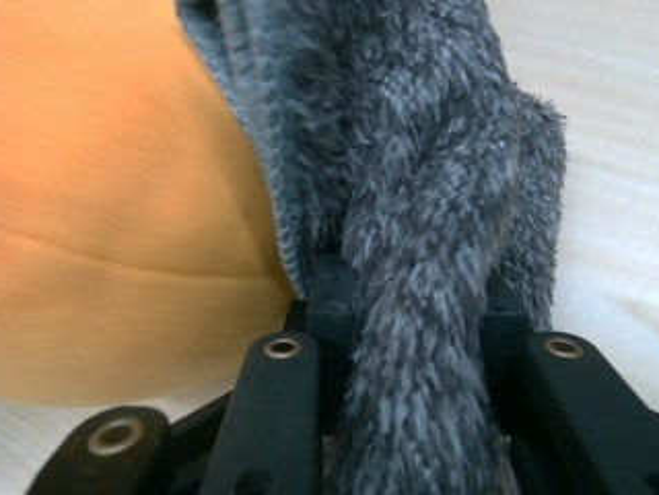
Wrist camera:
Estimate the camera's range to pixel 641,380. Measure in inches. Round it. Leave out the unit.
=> 5
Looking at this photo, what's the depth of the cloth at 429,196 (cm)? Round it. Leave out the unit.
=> 8
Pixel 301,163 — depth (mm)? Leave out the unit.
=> 95
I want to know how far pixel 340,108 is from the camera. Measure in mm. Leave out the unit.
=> 94
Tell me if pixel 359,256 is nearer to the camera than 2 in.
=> no
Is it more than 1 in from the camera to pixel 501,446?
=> yes
